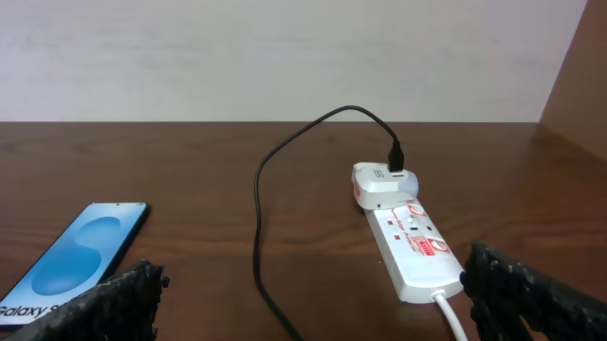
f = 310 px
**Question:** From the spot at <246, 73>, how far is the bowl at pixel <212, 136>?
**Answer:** Not in this picture

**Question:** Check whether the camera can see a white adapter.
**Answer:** Yes

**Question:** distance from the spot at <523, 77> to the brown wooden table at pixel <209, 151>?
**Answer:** 61.1 centimeters

